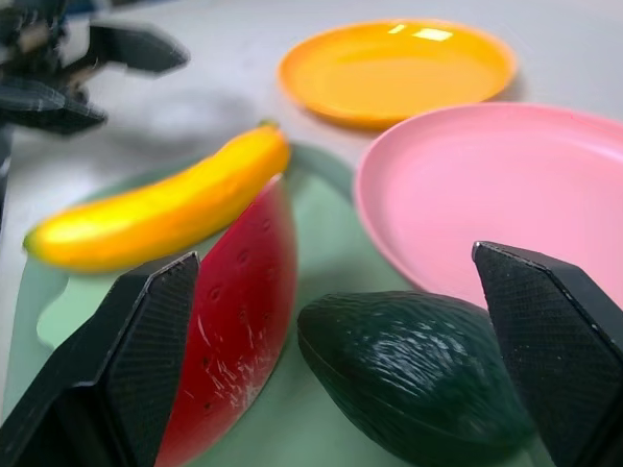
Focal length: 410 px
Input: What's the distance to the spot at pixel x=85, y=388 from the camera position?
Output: 2.2 in
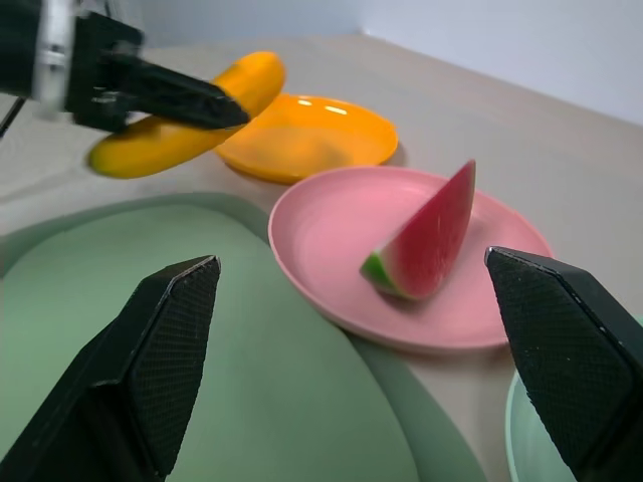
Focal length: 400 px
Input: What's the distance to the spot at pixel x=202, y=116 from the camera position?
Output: 9.4 in
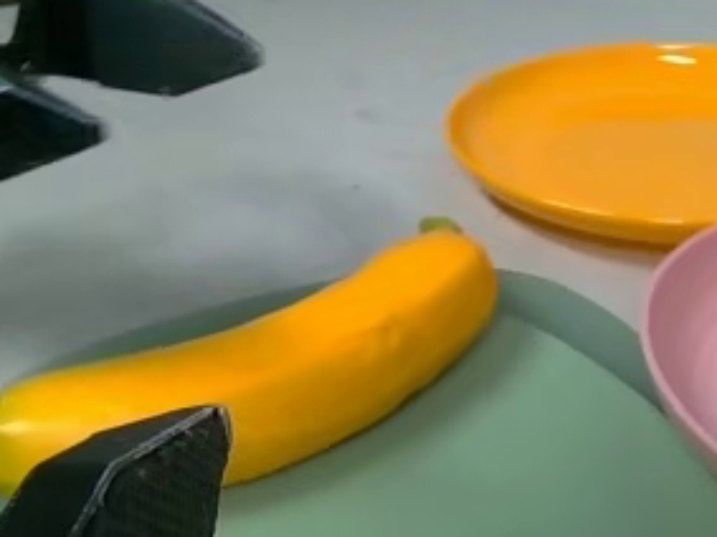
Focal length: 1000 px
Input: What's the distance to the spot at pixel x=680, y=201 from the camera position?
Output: 15.3 in
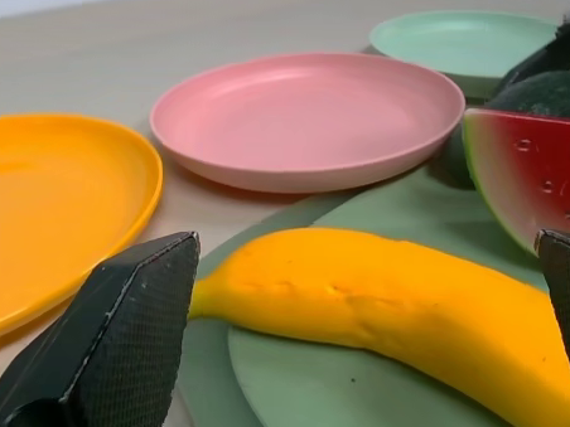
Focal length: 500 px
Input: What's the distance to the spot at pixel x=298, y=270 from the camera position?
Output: 6.6 in
